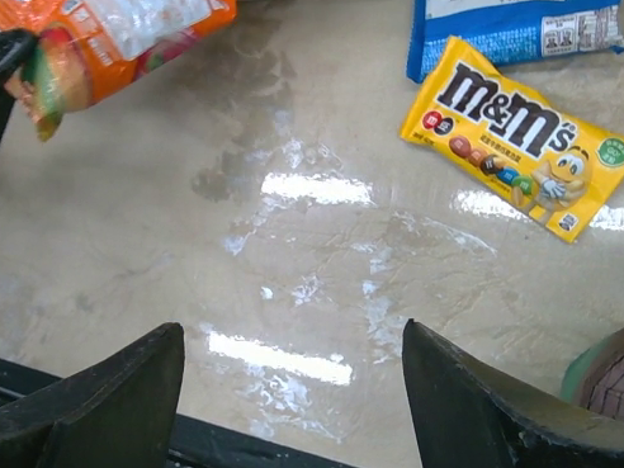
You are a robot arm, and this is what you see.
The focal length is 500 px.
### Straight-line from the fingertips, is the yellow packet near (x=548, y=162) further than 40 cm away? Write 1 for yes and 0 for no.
0

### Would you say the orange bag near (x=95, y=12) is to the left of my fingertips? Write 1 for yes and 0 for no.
1

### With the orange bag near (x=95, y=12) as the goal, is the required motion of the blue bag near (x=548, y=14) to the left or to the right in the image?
Left

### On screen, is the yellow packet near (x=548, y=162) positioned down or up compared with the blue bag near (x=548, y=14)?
Down

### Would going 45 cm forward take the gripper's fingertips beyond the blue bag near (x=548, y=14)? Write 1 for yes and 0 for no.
1

